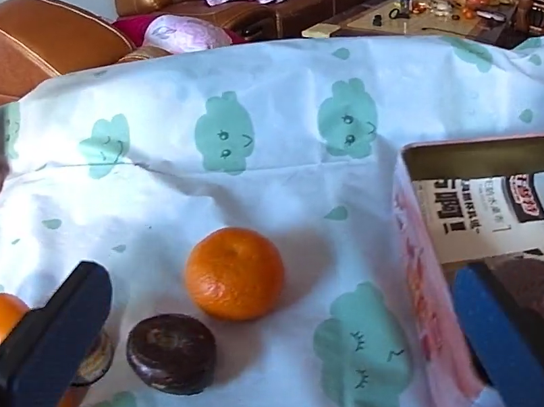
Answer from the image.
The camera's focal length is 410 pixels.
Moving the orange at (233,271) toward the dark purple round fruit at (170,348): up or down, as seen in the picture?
down

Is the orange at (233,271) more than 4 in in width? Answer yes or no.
no

